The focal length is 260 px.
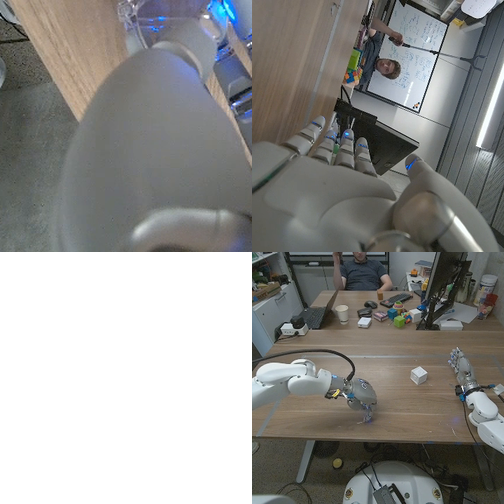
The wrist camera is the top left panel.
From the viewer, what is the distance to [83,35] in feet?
0.588

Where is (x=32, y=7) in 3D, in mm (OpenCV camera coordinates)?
(-54, -65, 163)

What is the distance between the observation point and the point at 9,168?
120.4 centimetres

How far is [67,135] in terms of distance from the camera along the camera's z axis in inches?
48.49

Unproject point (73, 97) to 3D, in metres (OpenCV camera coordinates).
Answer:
(-0.042, -0.022, 0.225)

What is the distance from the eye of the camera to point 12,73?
1395 mm

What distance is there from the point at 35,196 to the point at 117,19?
3.429ft

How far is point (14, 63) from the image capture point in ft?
4.413

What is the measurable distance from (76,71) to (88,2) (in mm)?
54

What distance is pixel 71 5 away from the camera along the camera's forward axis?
162 mm

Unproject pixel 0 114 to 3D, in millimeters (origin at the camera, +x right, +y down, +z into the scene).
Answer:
(-589, -54, 1382)

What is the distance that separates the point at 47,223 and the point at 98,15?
39.01 inches

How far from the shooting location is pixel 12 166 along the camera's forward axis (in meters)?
1.207

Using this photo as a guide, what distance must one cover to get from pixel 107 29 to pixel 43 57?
0.050 meters

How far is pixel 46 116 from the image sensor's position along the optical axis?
1319 millimetres

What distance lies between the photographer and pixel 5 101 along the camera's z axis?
56.29 inches

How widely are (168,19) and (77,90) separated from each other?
0.094m
